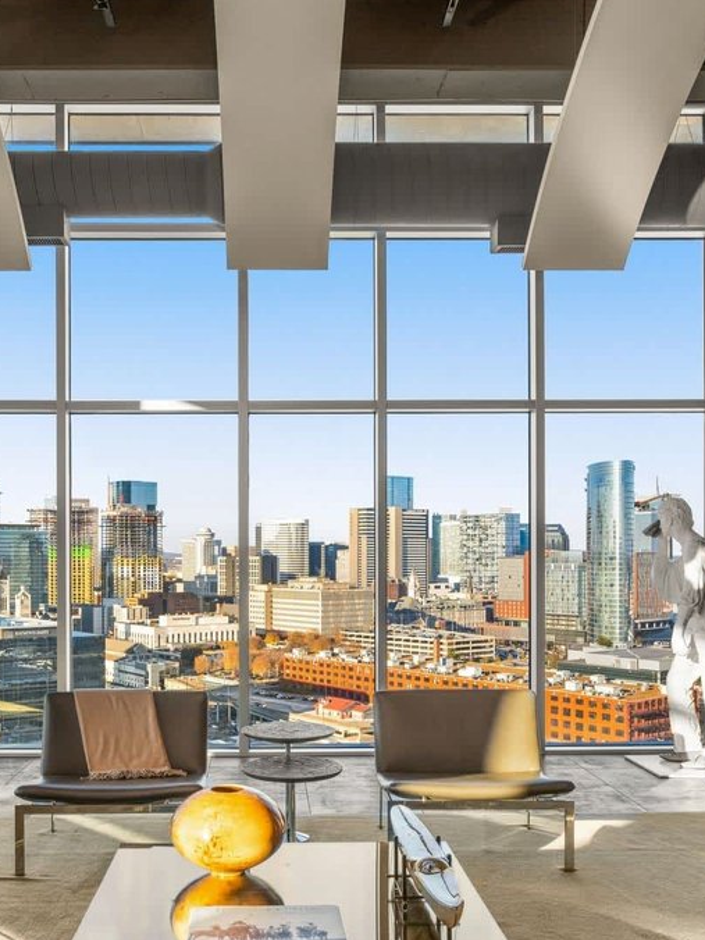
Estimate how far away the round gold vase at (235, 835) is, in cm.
323.0
